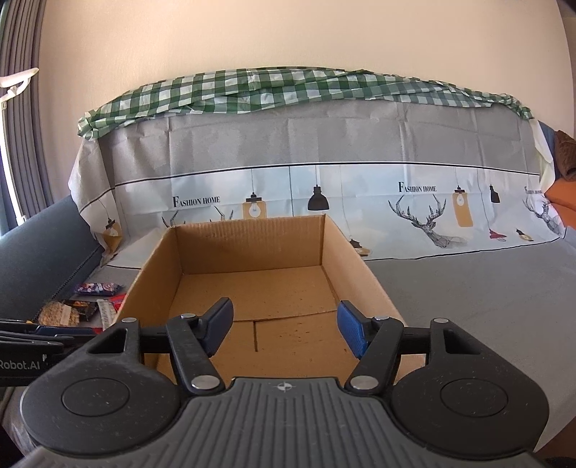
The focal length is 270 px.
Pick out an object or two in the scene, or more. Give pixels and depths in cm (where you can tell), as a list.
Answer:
- printed grey cloth (468, 288): 44.0 cm
- blue armrest (40, 245)
- green checked cloth (288, 90): 62.6 cm
- open cardboard box (248, 245): 47.0 cm

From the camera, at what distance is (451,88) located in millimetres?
656

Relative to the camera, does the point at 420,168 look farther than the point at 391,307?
Yes

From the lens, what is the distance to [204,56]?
67.8 cm

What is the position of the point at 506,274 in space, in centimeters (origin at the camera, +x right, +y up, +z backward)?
(51.2, -7.7, -46.3)

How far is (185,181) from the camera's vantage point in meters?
0.665

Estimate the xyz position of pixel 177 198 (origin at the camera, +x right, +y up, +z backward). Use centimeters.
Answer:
(-28.5, 11.2, -66.5)

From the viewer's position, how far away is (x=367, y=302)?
288mm

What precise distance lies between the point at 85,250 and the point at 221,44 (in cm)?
72.0

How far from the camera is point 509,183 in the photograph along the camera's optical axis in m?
0.701

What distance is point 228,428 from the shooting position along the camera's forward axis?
1.66 inches

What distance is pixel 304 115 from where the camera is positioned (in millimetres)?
651

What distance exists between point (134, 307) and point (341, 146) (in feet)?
2.012

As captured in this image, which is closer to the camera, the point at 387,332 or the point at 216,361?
the point at 387,332

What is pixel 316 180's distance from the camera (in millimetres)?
689

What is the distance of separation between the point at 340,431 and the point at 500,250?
0.772 m

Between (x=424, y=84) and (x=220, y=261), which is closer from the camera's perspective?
(x=220, y=261)

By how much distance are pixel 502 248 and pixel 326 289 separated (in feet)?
1.825
